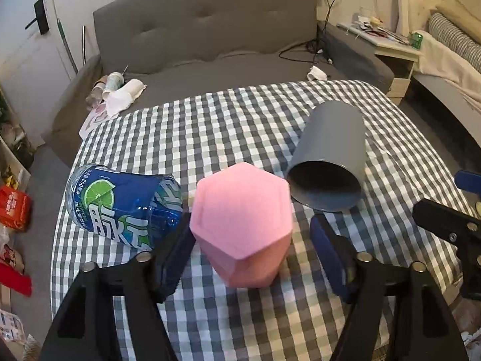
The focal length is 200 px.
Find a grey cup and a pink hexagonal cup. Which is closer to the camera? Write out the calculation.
Grey cup: pixel (331, 159), depth ≈ 14.4 cm
Pink hexagonal cup: pixel (243, 229), depth ≈ 8.7 cm
Depths: 8.7 < 14.4
Answer: pink hexagonal cup
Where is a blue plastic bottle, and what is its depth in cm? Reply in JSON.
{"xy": [125, 202], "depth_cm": 12.9}
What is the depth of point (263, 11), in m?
0.792
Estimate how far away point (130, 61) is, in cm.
80.1
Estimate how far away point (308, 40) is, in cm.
92.6
